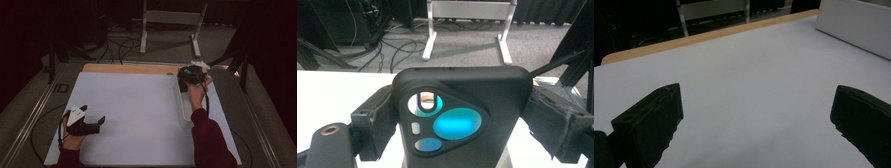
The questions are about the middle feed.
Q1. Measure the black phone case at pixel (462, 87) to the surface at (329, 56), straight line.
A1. ~1505 mm

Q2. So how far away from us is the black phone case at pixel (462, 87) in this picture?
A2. ~78 mm

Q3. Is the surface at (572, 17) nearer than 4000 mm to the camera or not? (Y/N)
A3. Y

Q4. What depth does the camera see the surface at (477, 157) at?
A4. ~110 mm

